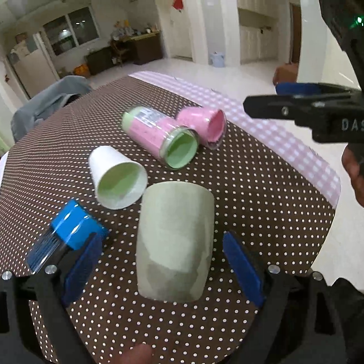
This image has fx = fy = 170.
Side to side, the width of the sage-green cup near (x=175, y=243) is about 6.9 centimetres.
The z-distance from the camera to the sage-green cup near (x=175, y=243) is 13.0 centimetres.
